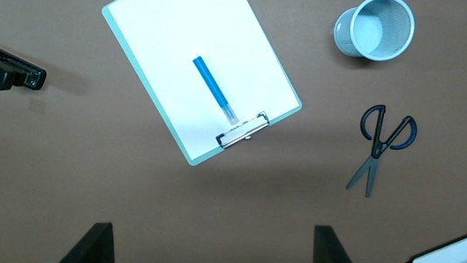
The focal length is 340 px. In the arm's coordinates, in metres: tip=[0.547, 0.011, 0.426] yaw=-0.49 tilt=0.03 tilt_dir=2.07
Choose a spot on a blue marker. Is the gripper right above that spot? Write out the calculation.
Blue marker: pixel (199, 62)
Where the gripper would land: (237, 120)
Offset right in the image ≈ -0.062 m
Offset up in the image ≈ 0.099 m
Image right, in the arm's axes = (cos(yaw), sin(yaw)) = (cos(-0.49), sin(-0.49)) = (0.882, -0.471)
Image up, in the arm's axes = (-sin(yaw), cos(yaw)) = (0.471, 0.882)
Move = offset right × image right + offset up × image up = -0.062 × (0.882, -0.471) + 0.099 × (0.471, 0.882) = (-0.008, 0.117) m
New position = tip + move = (0.547, 0.011) + (-0.008, 0.117) = (0.539, 0.128) m
Distance to move = √((-0.008)² + 0.117²) = 0.117 m
Lined up (within 0.02 m)? 0.117 ≥ 0.02, so no
